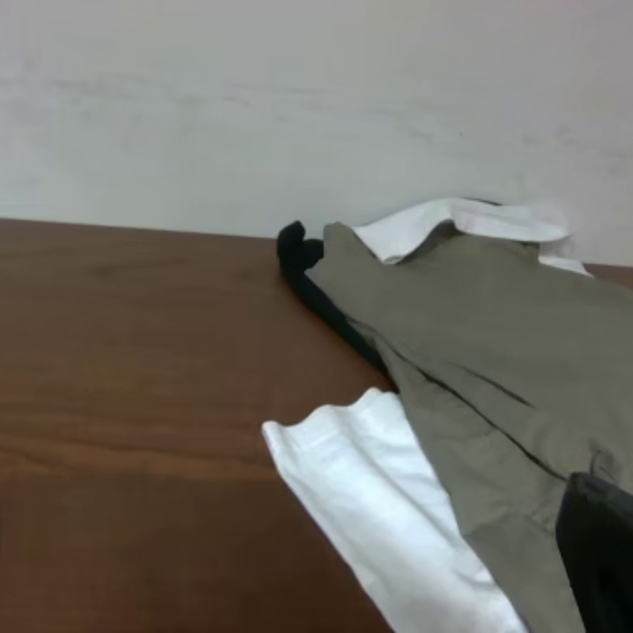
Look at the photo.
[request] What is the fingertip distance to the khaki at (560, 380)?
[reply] 36.4 centimetres
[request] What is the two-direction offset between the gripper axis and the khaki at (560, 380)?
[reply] right: 19.9 centimetres and down: 13.6 centimetres
